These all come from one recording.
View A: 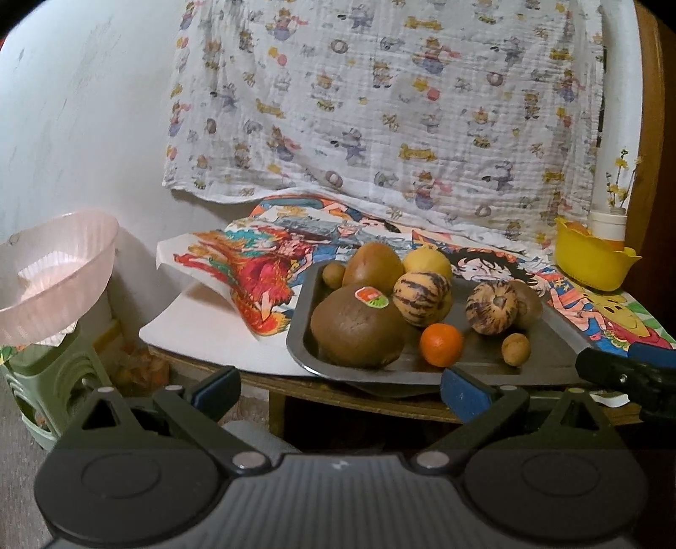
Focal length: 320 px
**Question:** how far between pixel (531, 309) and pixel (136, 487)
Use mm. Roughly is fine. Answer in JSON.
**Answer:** {"result_mm": 329}

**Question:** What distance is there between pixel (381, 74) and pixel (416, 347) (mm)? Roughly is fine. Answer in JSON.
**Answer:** {"result_mm": 525}

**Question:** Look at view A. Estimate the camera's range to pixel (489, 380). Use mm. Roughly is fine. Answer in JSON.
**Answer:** {"result_mm": 183}

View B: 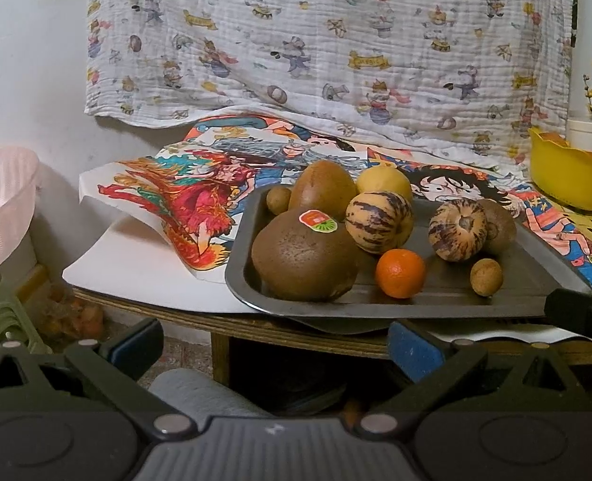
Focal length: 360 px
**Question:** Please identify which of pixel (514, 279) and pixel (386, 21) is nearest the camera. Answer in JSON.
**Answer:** {"result": "pixel (514, 279)"}

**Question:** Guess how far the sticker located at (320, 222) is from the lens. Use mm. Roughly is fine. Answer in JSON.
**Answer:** {"result_mm": 196}

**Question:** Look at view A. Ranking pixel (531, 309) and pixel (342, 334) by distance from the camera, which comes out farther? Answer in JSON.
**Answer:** {"result": "pixel (531, 309)"}

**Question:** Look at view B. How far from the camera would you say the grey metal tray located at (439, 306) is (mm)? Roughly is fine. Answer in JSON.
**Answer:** {"result_mm": 189}

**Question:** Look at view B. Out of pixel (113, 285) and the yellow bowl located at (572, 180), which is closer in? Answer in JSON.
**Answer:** {"result": "pixel (113, 285)"}

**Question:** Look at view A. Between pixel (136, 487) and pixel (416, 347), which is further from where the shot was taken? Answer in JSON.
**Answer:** {"result": "pixel (416, 347)"}

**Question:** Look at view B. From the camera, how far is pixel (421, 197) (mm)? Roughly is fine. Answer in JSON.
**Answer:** {"result_mm": 416}

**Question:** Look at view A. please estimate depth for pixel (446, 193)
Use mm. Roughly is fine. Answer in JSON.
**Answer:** {"result_mm": 576}

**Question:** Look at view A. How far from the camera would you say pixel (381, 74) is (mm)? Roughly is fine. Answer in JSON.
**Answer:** {"result_mm": 489}

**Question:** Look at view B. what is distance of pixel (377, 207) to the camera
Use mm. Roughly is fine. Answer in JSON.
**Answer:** {"result_mm": 251}

